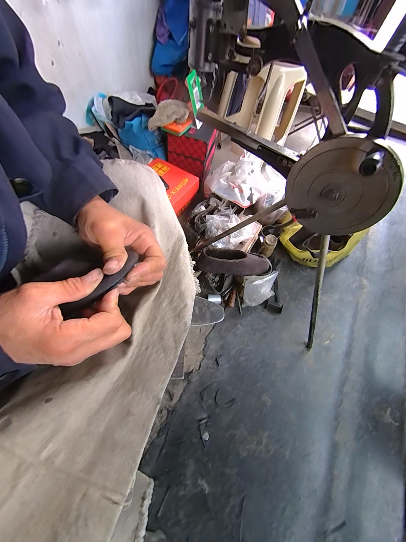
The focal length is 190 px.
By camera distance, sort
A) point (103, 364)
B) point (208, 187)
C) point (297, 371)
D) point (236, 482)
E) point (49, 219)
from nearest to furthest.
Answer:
1. point (103, 364)
2. point (49, 219)
3. point (236, 482)
4. point (297, 371)
5. point (208, 187)

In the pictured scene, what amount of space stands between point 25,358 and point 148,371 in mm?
123

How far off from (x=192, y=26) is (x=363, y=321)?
34.81 inches

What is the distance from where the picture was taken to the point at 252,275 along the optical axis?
61.2cm

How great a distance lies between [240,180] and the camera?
2.307 ft

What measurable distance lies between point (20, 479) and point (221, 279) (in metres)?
0.548

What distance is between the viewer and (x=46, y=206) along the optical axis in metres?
0.253

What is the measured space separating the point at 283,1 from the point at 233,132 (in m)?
0.167

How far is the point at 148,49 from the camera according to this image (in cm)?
79.2

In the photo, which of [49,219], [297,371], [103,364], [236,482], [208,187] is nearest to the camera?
[103,364]

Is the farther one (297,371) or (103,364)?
(297,371)

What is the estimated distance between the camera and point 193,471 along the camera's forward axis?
0.465 metres

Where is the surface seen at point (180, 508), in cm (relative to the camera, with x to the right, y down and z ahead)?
(-5.2, 53.5, 43.5)

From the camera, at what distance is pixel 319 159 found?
12.25 inches

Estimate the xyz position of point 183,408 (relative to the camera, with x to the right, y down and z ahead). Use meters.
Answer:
(-0.053, 0.373, 0.526)

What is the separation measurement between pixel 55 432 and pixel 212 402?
1.471 ft

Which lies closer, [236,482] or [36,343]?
[36,343]

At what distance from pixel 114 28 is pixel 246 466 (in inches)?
55.39

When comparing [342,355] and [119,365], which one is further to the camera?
[342,355]

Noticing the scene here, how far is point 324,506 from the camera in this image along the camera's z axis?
43.6cm

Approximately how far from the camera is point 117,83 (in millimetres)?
772

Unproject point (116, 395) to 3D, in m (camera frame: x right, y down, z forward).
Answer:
(-0.100, 0.143, 0.223)

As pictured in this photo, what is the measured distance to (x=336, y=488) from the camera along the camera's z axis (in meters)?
0.459
